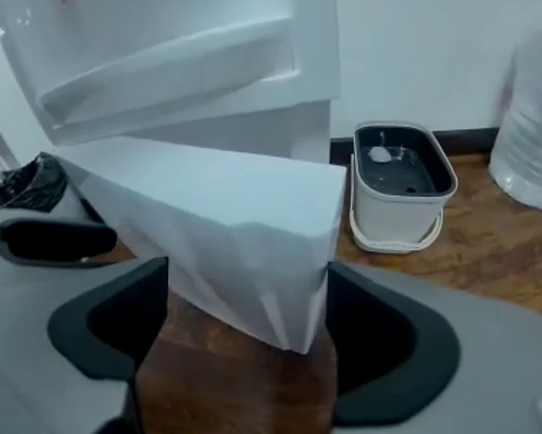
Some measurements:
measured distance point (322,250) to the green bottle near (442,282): not in frame
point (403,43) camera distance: 0.346 meters
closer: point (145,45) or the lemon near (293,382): lemon not visible
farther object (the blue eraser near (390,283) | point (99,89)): can't see any blue eraser
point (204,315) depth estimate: 0.408 meters
